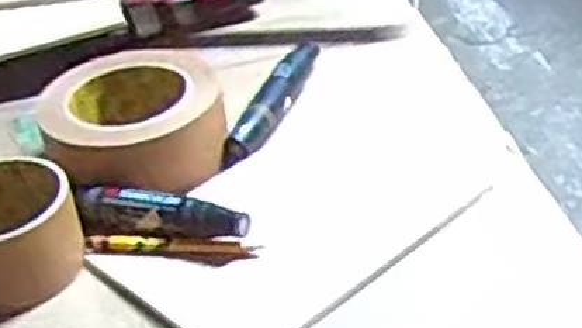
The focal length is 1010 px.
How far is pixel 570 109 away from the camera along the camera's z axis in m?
2.02

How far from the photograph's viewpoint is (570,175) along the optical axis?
1.83m

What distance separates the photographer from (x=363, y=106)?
71.4 cm

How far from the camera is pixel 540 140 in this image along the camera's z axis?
6.366 ft

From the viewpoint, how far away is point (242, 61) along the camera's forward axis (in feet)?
2.52

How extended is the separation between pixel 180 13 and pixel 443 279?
1.236 feet

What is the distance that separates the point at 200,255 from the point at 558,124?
59.97 inches

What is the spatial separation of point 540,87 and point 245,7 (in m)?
1.40

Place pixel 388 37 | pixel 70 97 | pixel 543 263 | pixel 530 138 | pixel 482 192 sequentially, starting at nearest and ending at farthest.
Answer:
pixel 543 263 < pixel 482 192 < pixel 70 97 < pixel 388 37 < pixel 530 138

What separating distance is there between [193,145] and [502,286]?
20.8cm

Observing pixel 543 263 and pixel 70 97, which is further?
pixel 70 97

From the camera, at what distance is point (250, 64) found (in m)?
0.76

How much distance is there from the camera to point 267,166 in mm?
653

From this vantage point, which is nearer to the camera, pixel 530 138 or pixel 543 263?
pixel 543 263

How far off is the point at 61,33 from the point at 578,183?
1234mm

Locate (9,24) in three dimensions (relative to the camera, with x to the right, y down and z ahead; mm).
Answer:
(-220, -109, 806)

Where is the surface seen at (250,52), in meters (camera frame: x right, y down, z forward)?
(-0.031, -0.085, 0.780)

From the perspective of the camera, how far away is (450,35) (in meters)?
2.37

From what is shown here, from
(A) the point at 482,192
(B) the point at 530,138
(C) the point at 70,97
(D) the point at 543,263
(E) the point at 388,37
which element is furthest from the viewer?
(B) the point at 530,138

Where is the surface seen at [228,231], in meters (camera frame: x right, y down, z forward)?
(-0.035, 0.038, 0.567)

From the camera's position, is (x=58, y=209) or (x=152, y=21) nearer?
(x=58, y=209)

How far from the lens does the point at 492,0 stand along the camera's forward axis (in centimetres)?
246.5

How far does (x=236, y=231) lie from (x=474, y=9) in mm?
1997
